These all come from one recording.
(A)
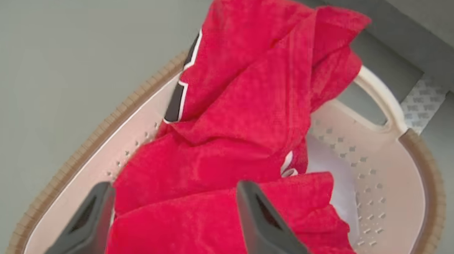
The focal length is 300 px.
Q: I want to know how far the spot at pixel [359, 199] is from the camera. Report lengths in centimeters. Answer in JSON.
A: {"result_cm": 29.7}
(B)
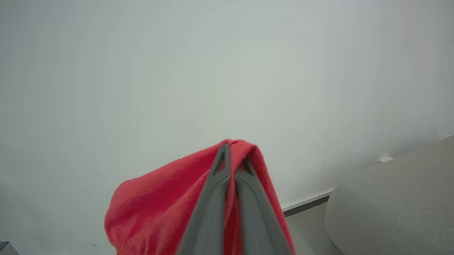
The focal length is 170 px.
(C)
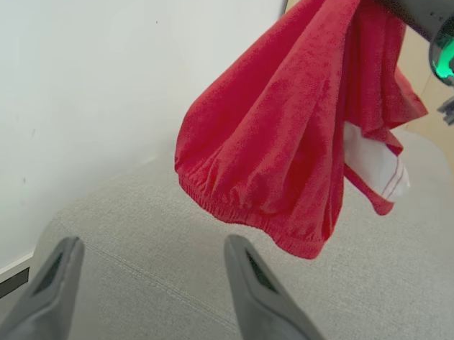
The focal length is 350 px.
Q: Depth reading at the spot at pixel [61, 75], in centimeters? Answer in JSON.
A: {"result_cm": 66.5}
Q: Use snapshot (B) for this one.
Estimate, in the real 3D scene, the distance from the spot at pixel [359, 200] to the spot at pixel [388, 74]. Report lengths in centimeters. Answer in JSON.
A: {"result_cm": 61.1}
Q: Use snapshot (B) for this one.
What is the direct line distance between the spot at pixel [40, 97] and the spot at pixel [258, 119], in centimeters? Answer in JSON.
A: {"result_cm": 70.2}
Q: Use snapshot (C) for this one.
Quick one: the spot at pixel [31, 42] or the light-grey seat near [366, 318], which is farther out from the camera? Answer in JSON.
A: {"result": "spot at pixel [31, 42]"}
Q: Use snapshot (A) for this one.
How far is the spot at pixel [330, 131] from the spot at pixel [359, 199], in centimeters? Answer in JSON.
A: {"result_cm": 7.0}
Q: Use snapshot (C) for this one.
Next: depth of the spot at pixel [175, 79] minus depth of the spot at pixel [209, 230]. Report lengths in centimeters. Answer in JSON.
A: {"result_cm": 59.5}
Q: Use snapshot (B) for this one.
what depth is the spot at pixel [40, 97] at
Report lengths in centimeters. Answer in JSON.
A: {"result_cm": 48.1}
